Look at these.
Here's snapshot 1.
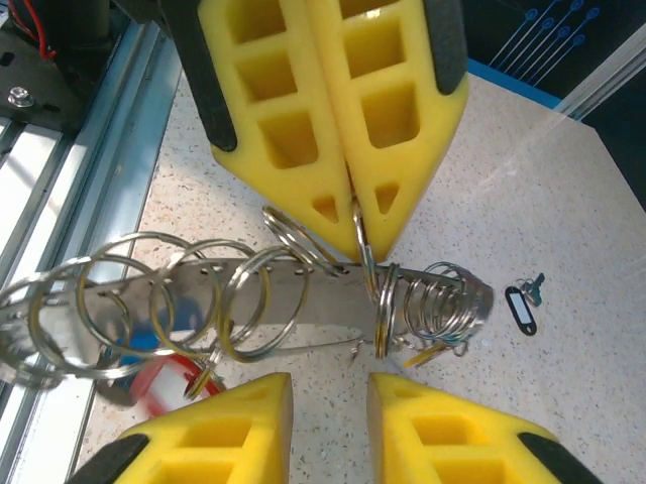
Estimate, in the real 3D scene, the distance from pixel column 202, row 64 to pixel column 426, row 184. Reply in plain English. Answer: From pixel column 202, row 64 to pixel column 426, row 184 it is 4.9 cm.
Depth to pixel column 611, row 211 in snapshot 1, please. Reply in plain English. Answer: The range from the camera to pixel column 611, row 211 in snapshot 1 is 57.3 cm.
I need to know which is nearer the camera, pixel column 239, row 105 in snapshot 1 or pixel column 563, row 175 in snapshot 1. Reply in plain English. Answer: Of pixel column 563, row 175 in snapshot 1 and pixel column 239, row 105 in snapshot 1, the one nearer the lens is pixel column 239, row 105 in snapshot 1.
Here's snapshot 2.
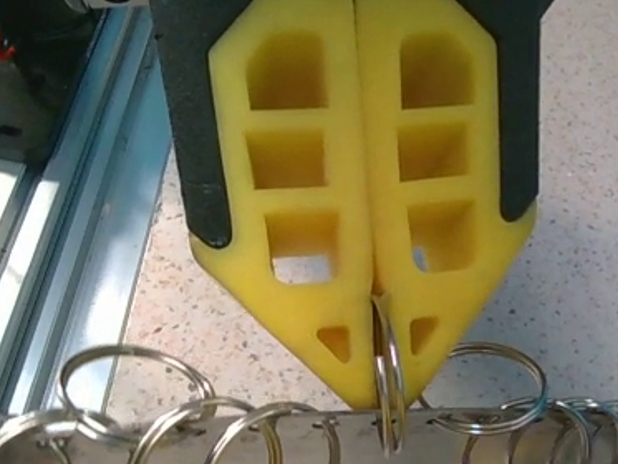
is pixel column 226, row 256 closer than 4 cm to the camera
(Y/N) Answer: N
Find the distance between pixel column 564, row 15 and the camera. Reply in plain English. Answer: Pixel column 564, row 15 sits 54.0 cm from the camera.
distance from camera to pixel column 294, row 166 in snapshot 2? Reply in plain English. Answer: The distance between the camera and pixel column 294, row 166 in snapshot 2 comes out to 9.7 cm.
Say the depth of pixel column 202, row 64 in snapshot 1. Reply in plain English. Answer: The camera sees pixel column 202, row 64 in snapshot 1 at a depth of 7.4 cm.
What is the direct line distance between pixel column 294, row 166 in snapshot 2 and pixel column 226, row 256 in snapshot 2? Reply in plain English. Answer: From pixel column 294, row 166 in snapshot 2 to pixel column 226, row 256 in snapshot 2 it is 1.6 cm.
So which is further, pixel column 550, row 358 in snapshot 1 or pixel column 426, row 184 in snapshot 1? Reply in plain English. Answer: As for pixel column 550, row 358 in snapshot 1 and pixel column 426, row 184 in snapshot 1, the farther away is pixel column 550, row 358 in snapshot 1.
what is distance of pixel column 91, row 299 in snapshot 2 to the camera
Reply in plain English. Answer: The camera sees pixel column 91, row 299 in snapshot 2 at a depth of 30.3 cm.
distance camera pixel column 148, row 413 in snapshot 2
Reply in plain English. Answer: Measured from the camera, pixel column 148, row 413 in snapshot 2 is 27.2 cm away.
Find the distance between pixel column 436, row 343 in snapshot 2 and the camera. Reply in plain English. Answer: The distance between the lens and pixel column 436, row 343 in snapshot 2 is 9.9 cm.
